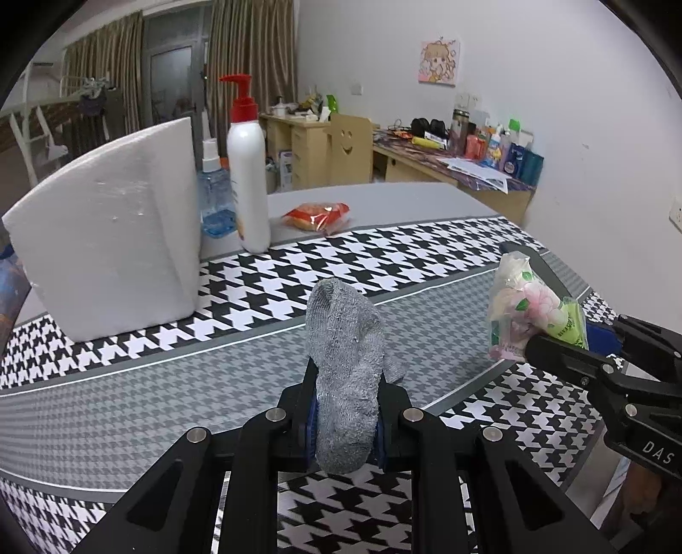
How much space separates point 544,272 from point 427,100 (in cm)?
142.1

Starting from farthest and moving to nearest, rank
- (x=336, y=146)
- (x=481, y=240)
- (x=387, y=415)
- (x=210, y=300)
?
(x=336, y=146) → (x=481, y=240) → (x=210, y=300) → (x=387, y=415)

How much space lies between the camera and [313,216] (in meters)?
0.316

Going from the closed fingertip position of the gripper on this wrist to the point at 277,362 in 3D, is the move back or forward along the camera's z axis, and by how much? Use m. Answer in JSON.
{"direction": "forward", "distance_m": 0.056}

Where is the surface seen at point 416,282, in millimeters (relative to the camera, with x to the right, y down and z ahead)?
(77, -15, 266)

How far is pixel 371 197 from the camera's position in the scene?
0.430 metres

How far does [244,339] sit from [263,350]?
2.0 cm

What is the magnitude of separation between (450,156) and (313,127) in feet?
3.227

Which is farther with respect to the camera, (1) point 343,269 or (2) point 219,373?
(1) point 343,269

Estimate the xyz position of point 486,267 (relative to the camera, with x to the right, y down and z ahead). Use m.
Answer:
(0.183, -0.037, 0.300)

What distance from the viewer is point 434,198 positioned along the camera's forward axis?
1.513ft

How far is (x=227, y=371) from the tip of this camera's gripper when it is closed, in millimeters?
99

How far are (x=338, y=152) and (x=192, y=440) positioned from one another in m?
1.263

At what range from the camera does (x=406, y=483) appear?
0.126 metres

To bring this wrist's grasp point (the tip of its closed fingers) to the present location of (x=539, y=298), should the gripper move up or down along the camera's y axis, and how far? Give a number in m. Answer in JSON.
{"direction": "up", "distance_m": 0.034}

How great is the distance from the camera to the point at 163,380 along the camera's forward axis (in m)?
0.160

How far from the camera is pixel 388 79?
132.6cm

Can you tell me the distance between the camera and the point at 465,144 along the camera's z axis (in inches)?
36.63

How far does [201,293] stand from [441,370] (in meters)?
0.230

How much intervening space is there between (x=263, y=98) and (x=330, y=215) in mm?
3537

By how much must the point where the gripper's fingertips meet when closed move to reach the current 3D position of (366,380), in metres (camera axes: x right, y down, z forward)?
(0.008, -0.006, -0.045)

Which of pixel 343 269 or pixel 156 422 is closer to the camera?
pixel 156 422

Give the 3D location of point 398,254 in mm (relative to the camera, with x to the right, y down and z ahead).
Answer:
(65, -50, 301)

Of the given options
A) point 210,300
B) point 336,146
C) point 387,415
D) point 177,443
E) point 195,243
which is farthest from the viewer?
point 336,146

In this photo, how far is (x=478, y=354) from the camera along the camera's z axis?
201mm

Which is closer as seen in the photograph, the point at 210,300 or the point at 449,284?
the point at 210,300

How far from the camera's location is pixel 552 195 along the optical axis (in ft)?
2.503
